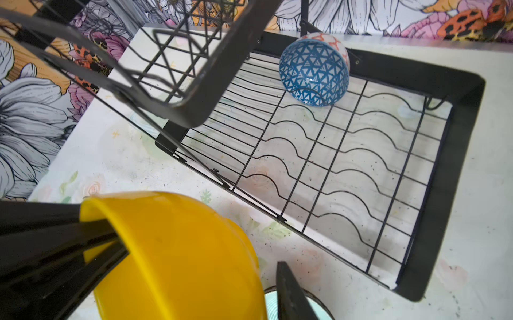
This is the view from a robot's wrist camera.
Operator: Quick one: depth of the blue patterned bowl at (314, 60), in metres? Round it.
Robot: The camera is separated from the blue patterned bowl at (314, 60) by 0.27 m.
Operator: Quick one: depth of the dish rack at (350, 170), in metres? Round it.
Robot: The camera is separated from the dish rack at (350, 170) by 0.27 m.
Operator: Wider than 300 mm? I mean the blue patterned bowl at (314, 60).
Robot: no
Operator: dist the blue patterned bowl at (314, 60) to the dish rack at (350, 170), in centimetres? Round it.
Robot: A straight line from the blue patterned bowl at (314, 60) to the dish rack at (350, 170) would be 16 cm long.
